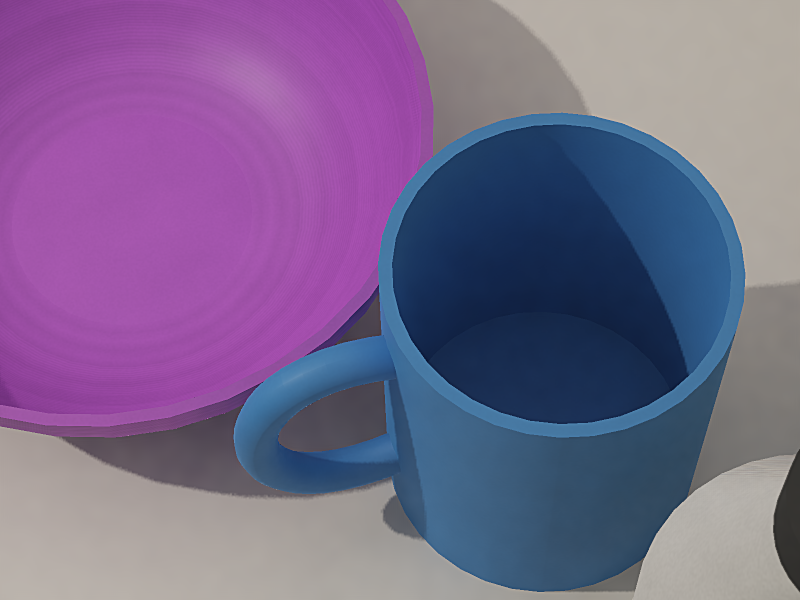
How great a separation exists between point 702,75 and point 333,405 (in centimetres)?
14.1

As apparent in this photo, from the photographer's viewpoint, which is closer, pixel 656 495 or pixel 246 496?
pixel 656 495

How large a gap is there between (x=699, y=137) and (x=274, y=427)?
17.2 cm

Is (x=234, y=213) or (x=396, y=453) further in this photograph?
(x=234, y=213)

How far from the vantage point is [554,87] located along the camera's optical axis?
569 millimetres

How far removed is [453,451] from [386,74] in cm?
12.8

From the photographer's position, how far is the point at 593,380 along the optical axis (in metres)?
0.524

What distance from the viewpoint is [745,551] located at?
0.330 metres

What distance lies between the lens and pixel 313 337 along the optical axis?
48.1 cm

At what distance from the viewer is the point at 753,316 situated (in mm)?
536

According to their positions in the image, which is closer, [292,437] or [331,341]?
[331,341]

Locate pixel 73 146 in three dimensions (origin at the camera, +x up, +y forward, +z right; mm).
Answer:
(42, 558, -88)

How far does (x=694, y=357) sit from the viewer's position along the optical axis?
0.490 meters

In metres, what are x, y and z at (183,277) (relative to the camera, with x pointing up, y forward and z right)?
(0.006, 0.540, -0.057)

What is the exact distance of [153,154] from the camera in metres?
0.557

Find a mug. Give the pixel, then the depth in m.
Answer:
(538,327), 0.531 m

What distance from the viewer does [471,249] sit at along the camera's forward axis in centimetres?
49.3

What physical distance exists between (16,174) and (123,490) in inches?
3.77
